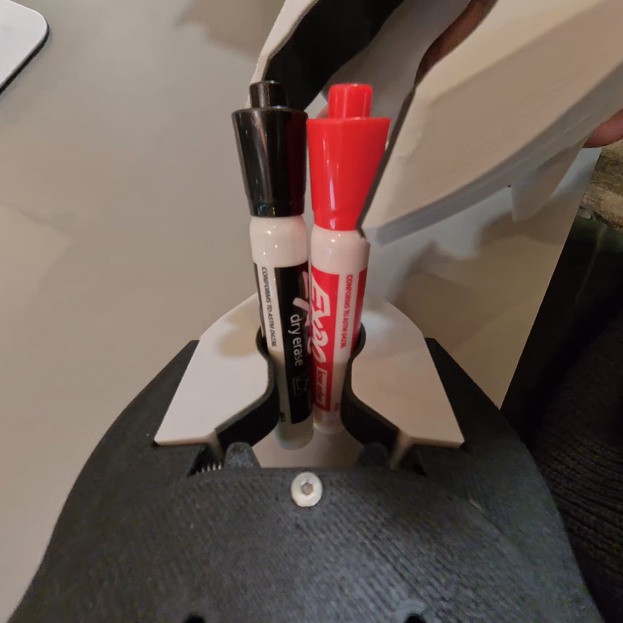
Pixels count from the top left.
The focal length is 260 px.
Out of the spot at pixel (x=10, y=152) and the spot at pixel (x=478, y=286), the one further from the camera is the spot at pixel (x=10, y=152).
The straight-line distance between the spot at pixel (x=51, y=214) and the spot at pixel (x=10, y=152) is 7.7 centimetres.
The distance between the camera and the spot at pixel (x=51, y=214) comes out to 20.4 centimetres.
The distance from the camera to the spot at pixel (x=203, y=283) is 18.4 centimetres.
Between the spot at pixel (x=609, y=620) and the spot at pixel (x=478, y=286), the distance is 16.9 centimetres.
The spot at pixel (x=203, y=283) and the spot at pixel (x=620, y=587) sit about 27.0 centimetres from each other.
